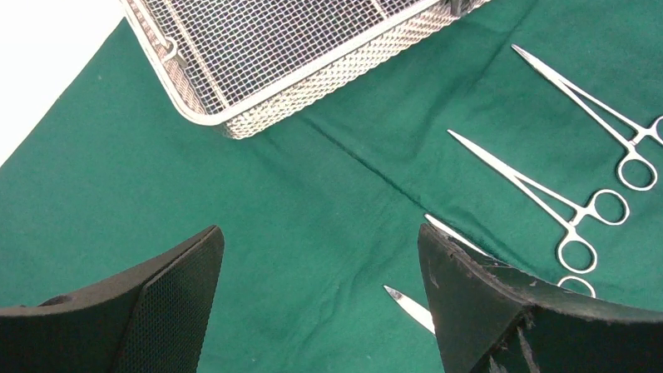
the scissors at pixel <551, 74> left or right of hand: right
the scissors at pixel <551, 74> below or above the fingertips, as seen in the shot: above
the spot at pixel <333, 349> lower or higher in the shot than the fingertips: lower
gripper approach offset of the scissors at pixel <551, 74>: 0.190 m
